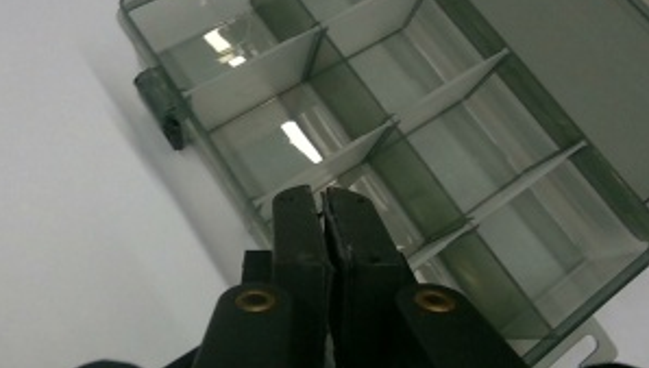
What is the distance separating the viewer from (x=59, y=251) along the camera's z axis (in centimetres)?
18.1

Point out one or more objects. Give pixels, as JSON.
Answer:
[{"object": "smoky clear compartment box", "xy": [425, 101]}]

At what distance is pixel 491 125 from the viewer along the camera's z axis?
24.2 cm

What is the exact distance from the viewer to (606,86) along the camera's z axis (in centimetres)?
25.6

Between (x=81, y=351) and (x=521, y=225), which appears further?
(x=521, y=225)

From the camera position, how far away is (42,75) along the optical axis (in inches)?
8.04

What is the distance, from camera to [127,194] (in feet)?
0.638

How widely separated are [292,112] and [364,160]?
0.132 feet

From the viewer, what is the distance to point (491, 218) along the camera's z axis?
224 mm

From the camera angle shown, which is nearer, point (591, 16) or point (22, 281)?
point (22, 281)

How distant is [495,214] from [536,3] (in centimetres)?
12.3

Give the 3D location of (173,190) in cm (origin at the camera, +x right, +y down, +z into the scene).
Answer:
(-6.6, 0.3, 19.9)

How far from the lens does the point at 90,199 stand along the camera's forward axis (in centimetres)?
19.0

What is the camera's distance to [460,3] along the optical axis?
21.7 centimetres

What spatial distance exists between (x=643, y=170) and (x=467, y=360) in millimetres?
225

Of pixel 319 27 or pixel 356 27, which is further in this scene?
pixel 356 27

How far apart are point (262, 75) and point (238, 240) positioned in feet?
0.228

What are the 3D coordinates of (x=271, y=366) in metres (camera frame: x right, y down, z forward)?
(-0.007, 0.022, 0.057)
